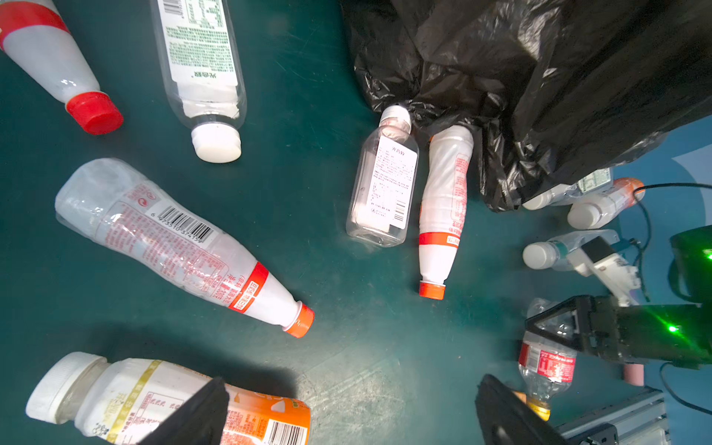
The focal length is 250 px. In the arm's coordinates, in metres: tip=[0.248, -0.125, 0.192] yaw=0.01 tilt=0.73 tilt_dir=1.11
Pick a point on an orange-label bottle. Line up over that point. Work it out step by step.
Orange-label bottle: at (154, 401)
Spot straight below the gripper: (286, 325)
Offset right in the picture ~ -0.091 m
Offset up in the picture ~ -0.039 m
Picture right, in the arm's axes = (cos(yaw), sin(yaw)) = (cos(0.01), sin(0.01)) = (1.000, 0.010)
Picture up, in the arm's axes = (-sin(yaw), cos(yaw)) = (-0.010, 1.000)
Move = offset right * picture right + offset up * picture up = -0.091 * (1.000, 0.010) + (-0.039) * (-0.010, 1.000) = (-0.091, -0.040) m
Target = tip + move = (0.248, -0.125) + (-0.091, -0.040) = (0.157, -0.165) m
Length of the move = sqrt((-0.091)**2 + (-0.040)**2) = 0.099 m
Lined up before the move (within 0.02 m)? 0.099 >= 0.02, so no
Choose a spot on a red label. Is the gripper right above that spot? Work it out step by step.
Red label: at (547, 358)
Spot straight below the gripper: (286, 325)
Offset right in the picture ~ 0.336 m
Offset up in the picture ~ -0.055 m
Picture right, in the arm's axes = (cos(yaw), sin(yaw)) = (cos(0.01), sin(0.01)) = (1.000, 0.010)
Picture up, in the arm's axes = (-sin(yaw), cos(yaw)) = (-0.010, 1.000)
Move = offset right * picture right + offset up * picture up = 0.336 * (1.000, 0.010) + (-0.055) * (-0.010, 1.000) = (0.337, -0.052) m
Target = tip + move = (0.248, -0.125) + (0.337, -0.052) = (0.585, -0.177) m
Length of the move = sqrt(0.337**2 + (-0.052)**2) = 0.341 m
Lined up (within 0.02 m)? 0.341 >= 0.02, so no
